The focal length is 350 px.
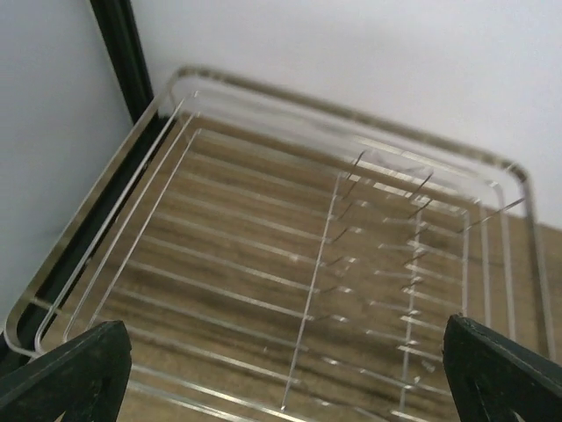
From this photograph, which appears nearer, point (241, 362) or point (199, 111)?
point (241, 362)

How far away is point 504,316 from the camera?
40.4 centimetres

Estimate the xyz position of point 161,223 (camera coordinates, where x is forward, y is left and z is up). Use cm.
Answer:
(40.5, 14.6, -1.1)

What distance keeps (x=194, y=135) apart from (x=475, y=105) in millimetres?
346

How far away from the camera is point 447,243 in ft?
1.452

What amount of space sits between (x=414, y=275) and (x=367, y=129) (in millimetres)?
188

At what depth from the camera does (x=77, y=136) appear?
39.6 cm

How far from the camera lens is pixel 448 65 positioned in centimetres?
33.2

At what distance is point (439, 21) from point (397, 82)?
0.235ft

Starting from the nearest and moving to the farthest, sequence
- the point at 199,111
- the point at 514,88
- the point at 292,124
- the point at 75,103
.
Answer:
1. the point at 514,88
2. the point at 75,103
3. the point at 292,124
4. the point at 199,111

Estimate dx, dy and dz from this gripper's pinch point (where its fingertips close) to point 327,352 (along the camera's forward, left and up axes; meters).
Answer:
(0.264, -0.044, -0.110)

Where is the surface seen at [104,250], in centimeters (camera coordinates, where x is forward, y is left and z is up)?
(38.0, 20.1, -4.0)

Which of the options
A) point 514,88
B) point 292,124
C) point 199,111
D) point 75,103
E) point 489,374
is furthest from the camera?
point 199,111

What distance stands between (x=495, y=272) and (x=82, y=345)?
18.72 inches

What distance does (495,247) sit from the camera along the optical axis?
1.476ft

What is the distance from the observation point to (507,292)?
0.420 meters

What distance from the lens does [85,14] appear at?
1.148 ft

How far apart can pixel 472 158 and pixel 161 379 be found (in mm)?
425

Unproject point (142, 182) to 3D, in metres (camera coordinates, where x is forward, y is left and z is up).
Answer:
(0.429, 0.177, 0.039)

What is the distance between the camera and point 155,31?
15.53 inches

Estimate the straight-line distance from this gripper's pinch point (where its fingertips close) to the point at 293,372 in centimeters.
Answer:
28.0

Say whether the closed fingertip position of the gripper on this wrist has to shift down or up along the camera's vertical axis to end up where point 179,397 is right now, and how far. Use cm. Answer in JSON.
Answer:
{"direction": "down", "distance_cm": 13.8}

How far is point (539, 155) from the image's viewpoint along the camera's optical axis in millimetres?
389

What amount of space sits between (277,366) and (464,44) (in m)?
0.355

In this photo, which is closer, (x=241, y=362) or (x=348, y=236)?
(x=241, y=362)

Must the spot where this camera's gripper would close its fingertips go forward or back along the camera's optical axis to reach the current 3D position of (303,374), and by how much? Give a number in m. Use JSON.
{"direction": "forward", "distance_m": 0.250}

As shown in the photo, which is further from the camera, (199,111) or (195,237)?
(199,111)
